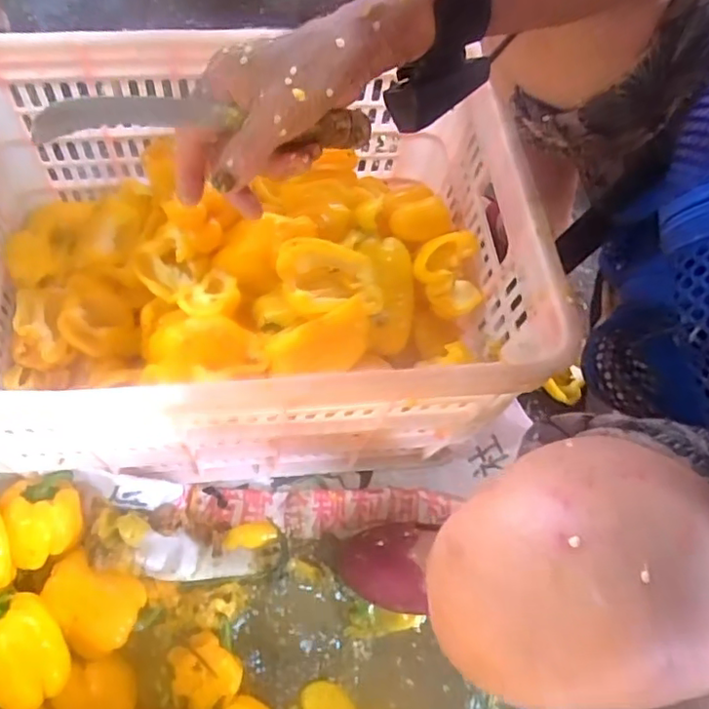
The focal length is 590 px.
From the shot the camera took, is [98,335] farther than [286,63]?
Yes

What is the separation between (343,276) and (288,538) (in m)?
0.29

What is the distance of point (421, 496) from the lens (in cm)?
65.4

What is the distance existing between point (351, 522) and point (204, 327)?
0.30 meters

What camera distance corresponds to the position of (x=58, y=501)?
1.789ft

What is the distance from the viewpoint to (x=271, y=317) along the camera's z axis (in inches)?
21.32

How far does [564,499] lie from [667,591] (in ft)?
0.15

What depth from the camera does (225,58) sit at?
1.018 feet

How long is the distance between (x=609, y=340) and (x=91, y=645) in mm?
505

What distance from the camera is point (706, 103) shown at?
30.6 cm

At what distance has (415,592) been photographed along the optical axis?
0.61m

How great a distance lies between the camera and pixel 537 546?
23.5 cm

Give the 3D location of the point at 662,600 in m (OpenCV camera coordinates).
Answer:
(0.112, 0.090, 0.231)

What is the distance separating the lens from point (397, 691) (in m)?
0.62

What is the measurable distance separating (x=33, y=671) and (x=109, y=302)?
35.0 centimetres

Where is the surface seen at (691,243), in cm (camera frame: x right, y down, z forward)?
(14.2, -4.8, 26.4)

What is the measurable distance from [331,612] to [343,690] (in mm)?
72

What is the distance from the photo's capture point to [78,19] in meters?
0.91

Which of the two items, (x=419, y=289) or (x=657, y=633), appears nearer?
(x=657, y=633)

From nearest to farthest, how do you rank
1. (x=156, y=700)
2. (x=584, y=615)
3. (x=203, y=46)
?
(x=584, y=615) → (x=203, y=46) → (x=156, y=700)

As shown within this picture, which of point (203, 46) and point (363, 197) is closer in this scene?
point (203, 46)

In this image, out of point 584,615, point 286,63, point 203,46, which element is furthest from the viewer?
point 203,46

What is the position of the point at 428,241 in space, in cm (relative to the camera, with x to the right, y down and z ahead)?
(7.2, -11.3, 59.4)
